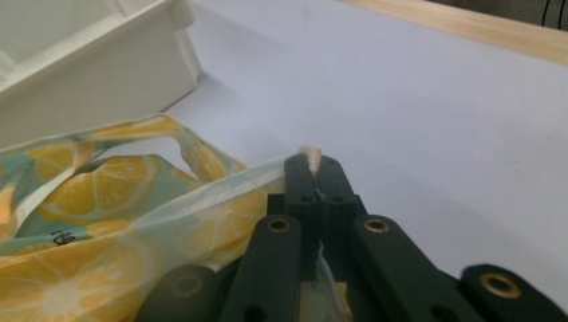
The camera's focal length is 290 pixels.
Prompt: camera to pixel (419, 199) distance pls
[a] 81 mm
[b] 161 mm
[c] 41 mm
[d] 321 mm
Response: b

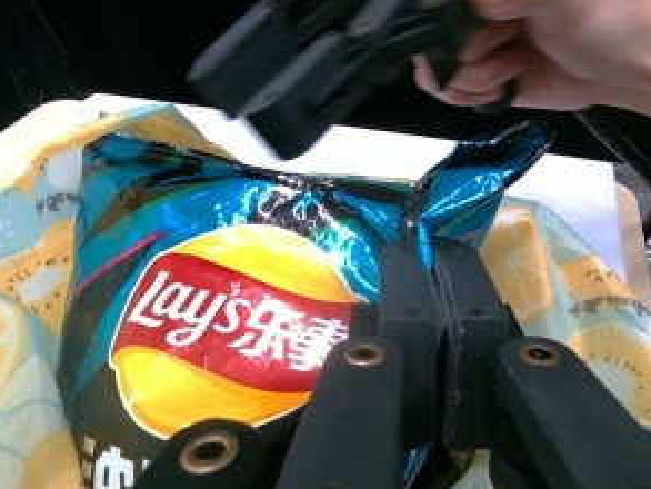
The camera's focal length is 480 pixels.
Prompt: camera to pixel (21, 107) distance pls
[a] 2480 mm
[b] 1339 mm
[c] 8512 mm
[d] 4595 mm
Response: b

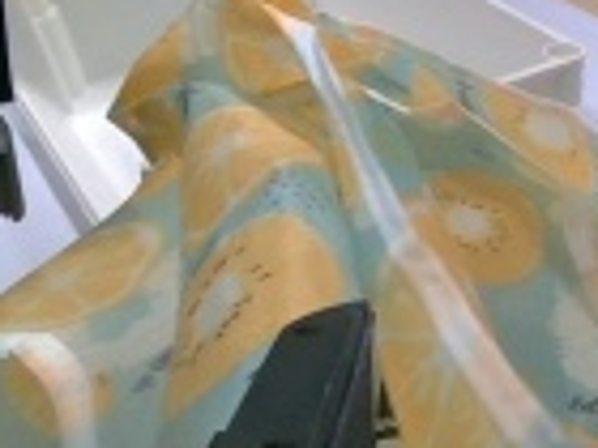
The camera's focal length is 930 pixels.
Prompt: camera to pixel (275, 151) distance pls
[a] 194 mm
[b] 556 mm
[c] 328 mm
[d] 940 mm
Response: a

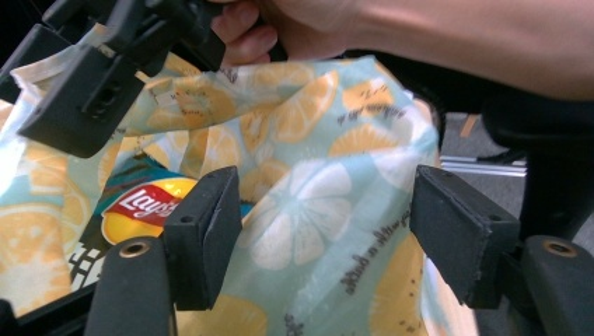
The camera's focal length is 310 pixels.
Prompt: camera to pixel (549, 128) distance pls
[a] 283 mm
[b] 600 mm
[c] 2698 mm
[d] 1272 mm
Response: a

